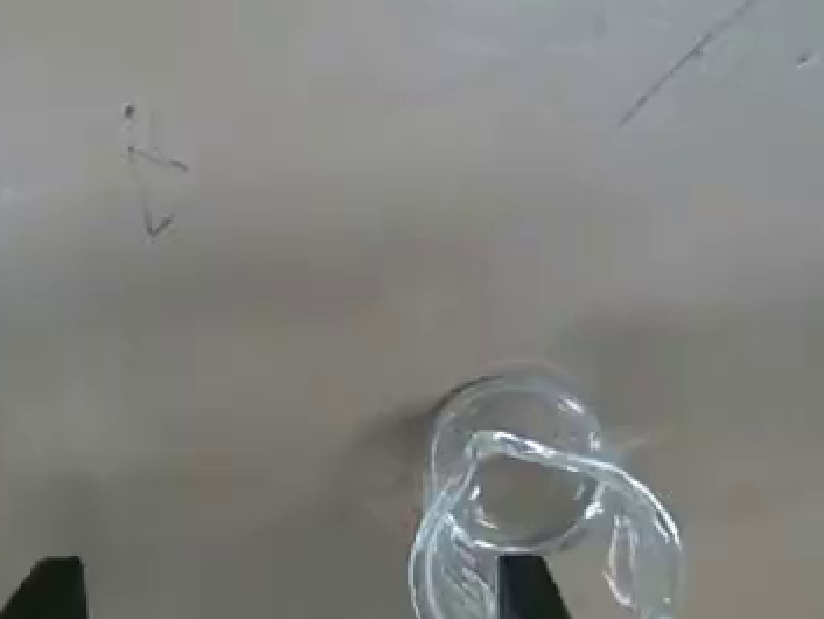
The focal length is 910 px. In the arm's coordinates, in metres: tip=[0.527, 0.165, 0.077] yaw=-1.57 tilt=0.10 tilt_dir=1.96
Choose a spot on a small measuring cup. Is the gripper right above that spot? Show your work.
Small measuring cup: pixel (535, 515)
Going straight down, the gripper lands at: (341, 434)
Gap right in the picture ≈ 0.048 m
Gap up in the picture ≈ -0.021 m
Picture right, in the arm's axes = (cos(yaw), sin(yaw)) = (cos(-1.57), sin(-1.57)) = (0.001, -1.000)
Picture up, in the arm's axes = (-sin(yaw), cos(yaw)) = (1.000, 0.001)
Move = gap right * picture right + gap up * picture up = 0.048 * (0.001, -1.000) + (-0.021) * (1.000, 0.001) = (-0.021, -0.048) m
New position = tip + move = (0.527, 0.165) + (-0.021, -0.048) = (0.506, 0.117) m
Distance to move = sqrt((-0.021)^2 + (-0.048)^2) = 0.052 m
Lined up (within 0.02 m)? 0.052 >= 0.02, so no
